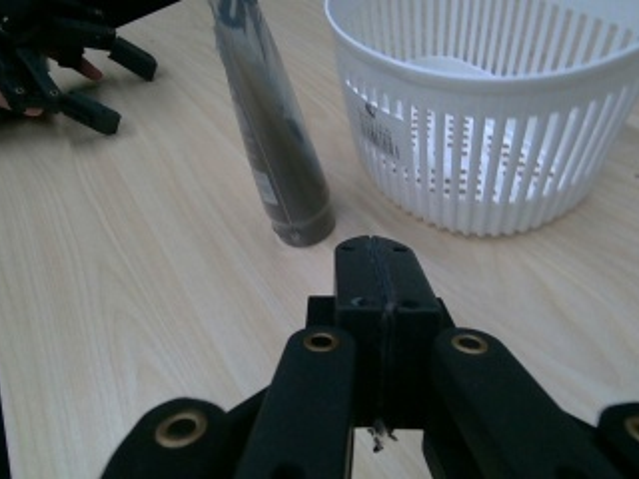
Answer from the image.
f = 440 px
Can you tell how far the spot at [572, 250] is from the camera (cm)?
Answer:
22.1cm.
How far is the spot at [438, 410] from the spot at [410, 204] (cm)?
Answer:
18.0cm.
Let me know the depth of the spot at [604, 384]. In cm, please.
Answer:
17.9cm.
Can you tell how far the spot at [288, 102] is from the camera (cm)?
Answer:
19.9cm.
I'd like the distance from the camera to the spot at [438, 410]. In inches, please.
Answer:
2.8in.
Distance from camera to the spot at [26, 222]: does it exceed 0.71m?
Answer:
No.
